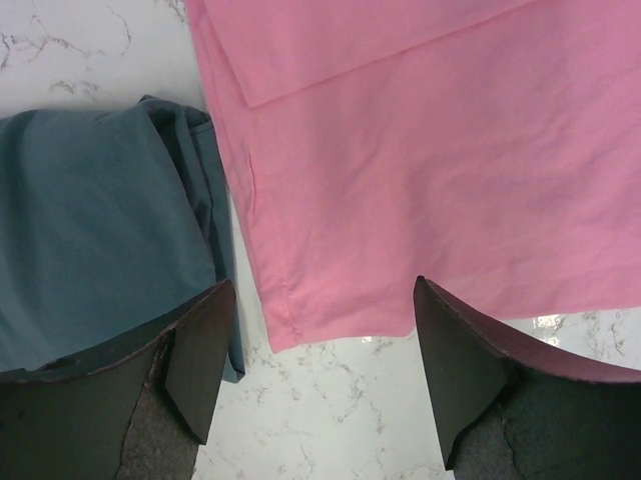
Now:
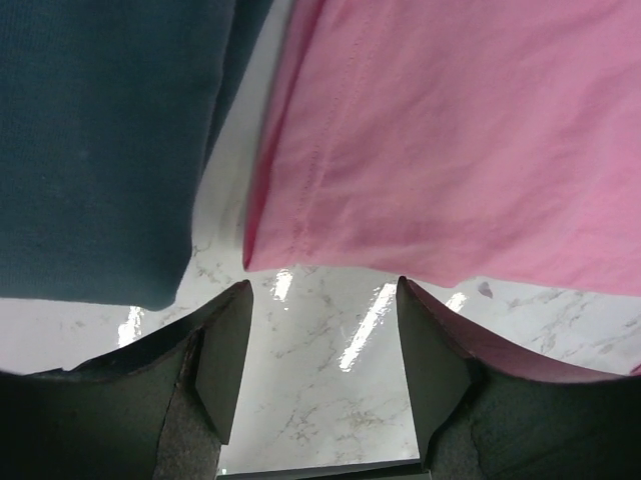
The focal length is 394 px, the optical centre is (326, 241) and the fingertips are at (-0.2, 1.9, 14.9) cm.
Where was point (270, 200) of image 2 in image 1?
[265, 309]
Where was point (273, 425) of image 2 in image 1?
out of view
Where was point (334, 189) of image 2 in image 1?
[297, 294]
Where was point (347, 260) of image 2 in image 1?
[328, 334]
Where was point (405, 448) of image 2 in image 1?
out of view
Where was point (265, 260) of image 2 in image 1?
[278, 344]
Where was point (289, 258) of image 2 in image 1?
[289, 340]
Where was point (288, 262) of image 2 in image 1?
[291, 342]
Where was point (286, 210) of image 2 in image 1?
[276, 312]
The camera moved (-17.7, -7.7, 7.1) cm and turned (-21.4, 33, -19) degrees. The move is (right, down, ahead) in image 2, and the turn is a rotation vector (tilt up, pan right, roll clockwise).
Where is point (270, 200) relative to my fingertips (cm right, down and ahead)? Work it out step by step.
In image 1: (265, 309)
Lens distortion: small
With the camera's turn undone = (265, 309) rotated by (21.4, -33, 19) degrees = (-28, 74)
Shift in x = -28 - 270 = -298 px
Pixels from centre = -28 - 326 = -354 px
Depth = (focal length * move right - pixels from centre * move ahead) / shift = (394 * (-17.7) - (-354) * 7.1) / (-298) = (-6973.8 - (-2513.4)) / (-298) = -4460.4 / (-298) = 15.0 cm
Right of the camera = (x - centre x) * depth / focal length = (270 - 326) * 15.0 / 394 = -2.1 cm
Down from the camera = (y - centre y) * depth / focal length = (200 - 241) * 15.0 / 394 = -1.6 cm
Offset = (right, down, depth) - fingertips = (-2.1, -1.6, 15.0) - (-0.2, 1.9, 14.9) = (-1.9, -3.5, 0.1) cm
If I closed now, would that point be between the fingertips? no
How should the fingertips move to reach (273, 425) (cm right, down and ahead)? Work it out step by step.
In image 1: out of view, so can't triangulate
Estimated depth: about 27.1 cm
Right of the camera: about -3.6 cm
Down from the camera: about 12.8 cm
Offset = (right, down, depth) - fingertips = (-3.6, 12.8, 27.1) - (-0.2, 1.9, 14.9) = (-3.4, 10.9, 12.2) cm
If I closed now, would that point be between the fingertips? no
